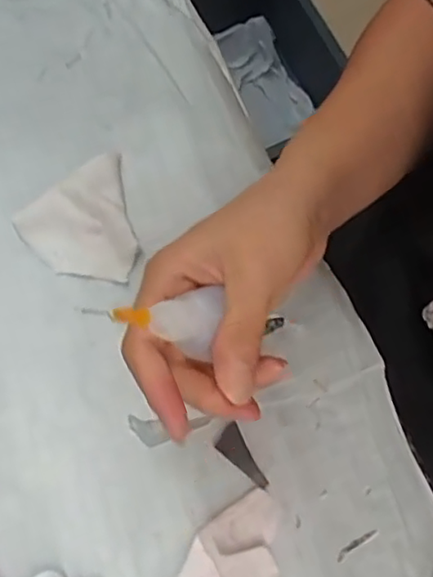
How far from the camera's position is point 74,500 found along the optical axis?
12.02 inches

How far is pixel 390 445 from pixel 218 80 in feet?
0.77

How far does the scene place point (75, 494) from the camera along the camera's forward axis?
1.004 feet

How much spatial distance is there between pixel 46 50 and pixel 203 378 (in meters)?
0.24

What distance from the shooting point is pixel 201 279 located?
0.837 ft

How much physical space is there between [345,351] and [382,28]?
0.19 m

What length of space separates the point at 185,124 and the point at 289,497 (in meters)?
0.22

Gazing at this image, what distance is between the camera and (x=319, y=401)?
31.7cm

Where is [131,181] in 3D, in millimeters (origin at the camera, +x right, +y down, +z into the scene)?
(-48, -61, 358)

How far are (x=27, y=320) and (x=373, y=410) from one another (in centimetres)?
19.0

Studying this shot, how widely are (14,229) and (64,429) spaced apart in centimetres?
11.5

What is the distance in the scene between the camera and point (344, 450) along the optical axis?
30.7 cm

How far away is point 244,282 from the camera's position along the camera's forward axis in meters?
0.24

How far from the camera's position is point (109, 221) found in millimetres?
345

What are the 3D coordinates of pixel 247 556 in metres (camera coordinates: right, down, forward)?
(0.015, 0.127, 0.284)

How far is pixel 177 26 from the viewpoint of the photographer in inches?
15.41

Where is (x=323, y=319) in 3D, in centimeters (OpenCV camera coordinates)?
(5.9, 1.8, 33.1)

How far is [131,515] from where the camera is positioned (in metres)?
0.30
